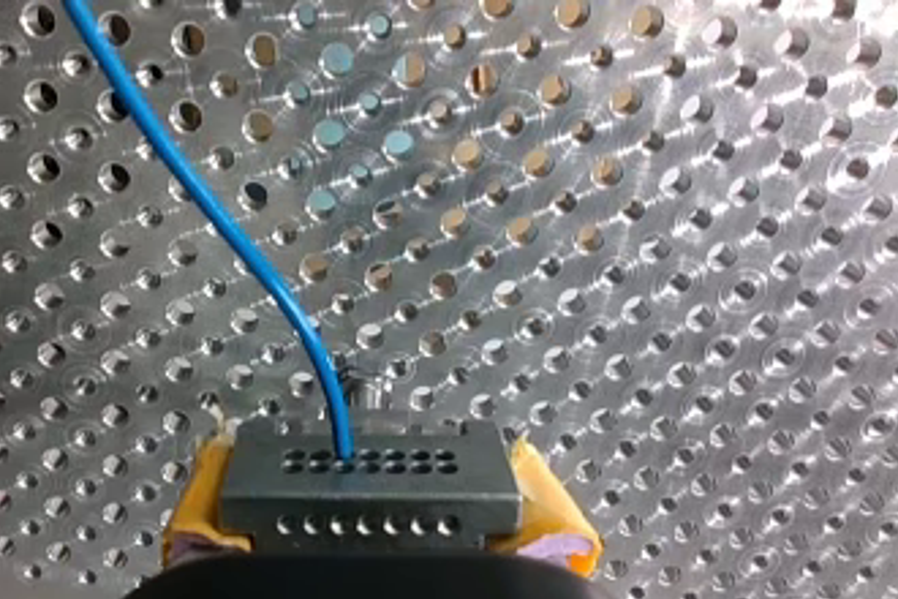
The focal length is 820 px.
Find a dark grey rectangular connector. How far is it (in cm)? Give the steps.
Pixel: (423, 494)
Edge pixels: (224, 486), (515, 486)
Apparent span = 515 − 224 = 291 px
Actual span ≈ 4.3 cm
Depth = focal length × actual span / apparent span = 820 × 4.3 / 291 = 12.1 cm
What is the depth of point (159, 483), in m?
0.286
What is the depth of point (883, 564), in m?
0.297
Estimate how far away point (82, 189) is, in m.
0.241
